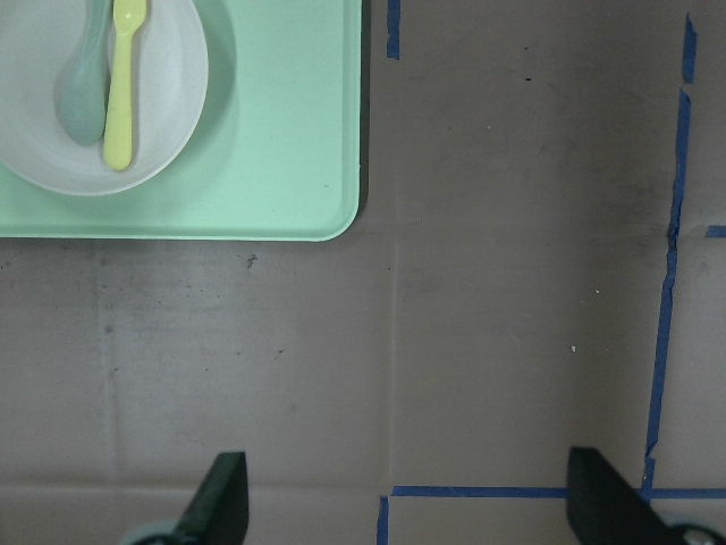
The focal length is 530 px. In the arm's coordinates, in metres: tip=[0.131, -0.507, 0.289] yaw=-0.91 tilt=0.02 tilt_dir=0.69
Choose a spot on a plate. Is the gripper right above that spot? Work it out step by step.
Plate: pixel (41, 31)
Where the gripper would land: (382, 313)
Gap right in the image ≈ -0.262 m
Gap up in the image ≈ 0.232 m
Image right, in the arm's axes = (cos(yaw), sin(yaw)) = (cos(-0.91), sin(-0.91)) = (0.614, -0.790)
Image up, in the arm's axes = (-sin(yaw), cos(yaw)) = (0.790, 0.614)
Move = gap right × image right + gap up × image up = -0.262 × (0.614, -0.790) + 0.232 × (0.790, 0.614) = (0.022, 0.349) m
Target = tip + move = (0.131, -0.507) + (0.022, 0.349) = (0.153, -0.158) m
Length of the move = √(0.022² + 0.349²) = 0.350 m
Lined up (within 0.02 m)? 0.350 ≥ 0.02, so no
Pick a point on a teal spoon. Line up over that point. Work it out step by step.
Teal spoon: pixel (82, 105)
Where the gripper would land: (382, 313)
Gap right in the image ≈ -0.233 m
Gap up in the image ≈ 0.174 m
Image right, in the arm's axes = (cos(yaw), sin(yaw)) = (cos(-0.91), sin(-0.91)) = (0.614, -0.790)
Image up, in the arm's axes = (-sin(yaw), cos(yaw)) = (0.790, 0.614)
Move = gap right × image right + gap up × image up = -0.233 × (0.614, -0.790) + 0.174 × (0.790, 0.614) = (-0.006, 0.291) m
Target = tip + move = (0.131, -0.507) + (-0.006, 0.291) = (0.125, -0.216) m
Length of the move = √((-0.006)² + 0.291²) = 0.291 m
Already lined up (within 0.02 m)? 0.291 ≥ 0.02, so no
